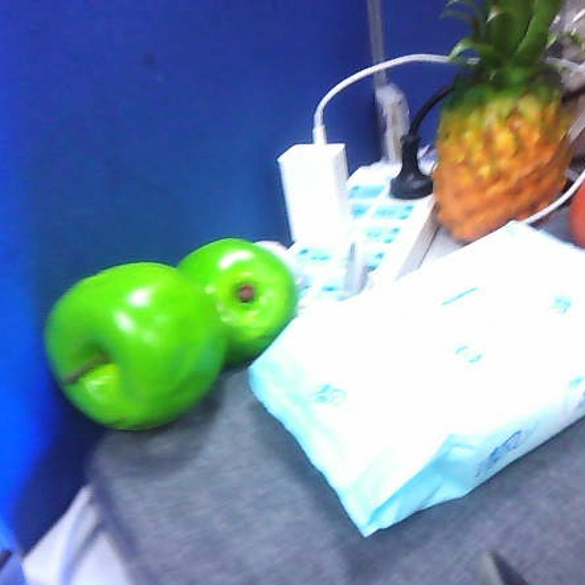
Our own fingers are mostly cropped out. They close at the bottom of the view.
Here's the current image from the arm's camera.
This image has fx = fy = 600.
Report the distance the tissue pack at pixel (417,384) lies ahead of the fingertips along the gripper's heading.
(a) 656 millimeters
(b) 318 millimeters
(c) 154 millimeters
(c)
The tissue pack at pixel (417,384) is on the left or the right of the end effector?
(a) left
(b) right
(b)
